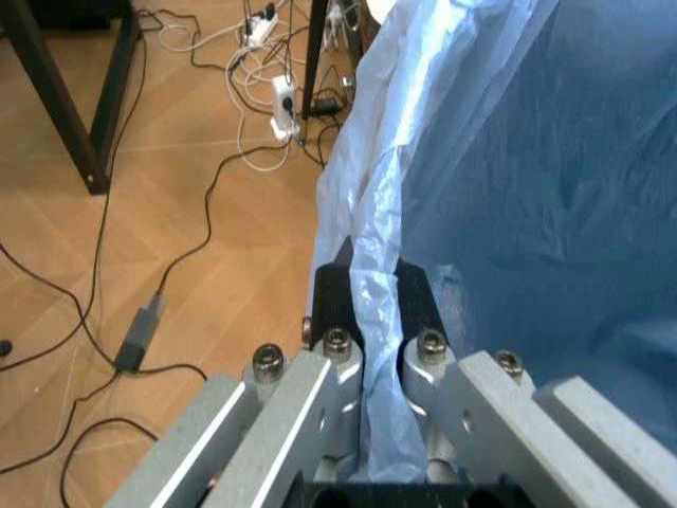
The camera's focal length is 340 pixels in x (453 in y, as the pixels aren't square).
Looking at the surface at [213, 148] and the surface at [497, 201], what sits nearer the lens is the surface at [497, 201].
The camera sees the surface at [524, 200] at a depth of 19.6 cm.
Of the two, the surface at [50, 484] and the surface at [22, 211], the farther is the surface at [22, 211].
